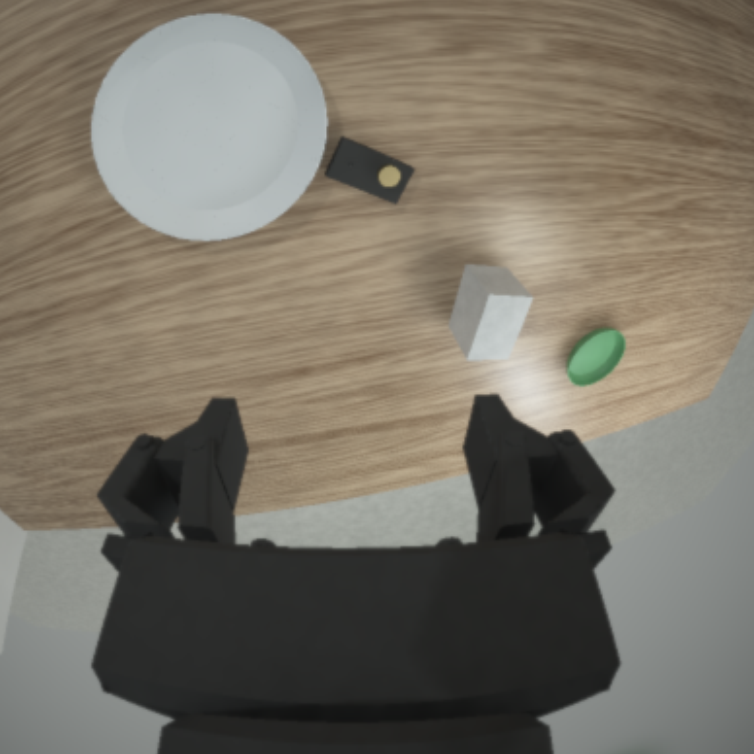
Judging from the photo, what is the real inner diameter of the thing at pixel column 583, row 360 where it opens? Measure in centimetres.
10.5
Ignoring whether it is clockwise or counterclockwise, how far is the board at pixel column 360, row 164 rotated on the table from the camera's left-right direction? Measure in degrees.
27
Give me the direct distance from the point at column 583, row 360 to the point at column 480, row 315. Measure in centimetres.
27.9
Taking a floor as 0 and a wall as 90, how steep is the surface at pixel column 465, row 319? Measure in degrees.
90
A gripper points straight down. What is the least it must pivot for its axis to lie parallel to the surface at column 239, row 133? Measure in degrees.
90
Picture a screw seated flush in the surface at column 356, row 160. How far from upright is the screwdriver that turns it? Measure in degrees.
1
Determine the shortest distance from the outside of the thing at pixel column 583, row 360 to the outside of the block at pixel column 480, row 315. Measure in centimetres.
15.3
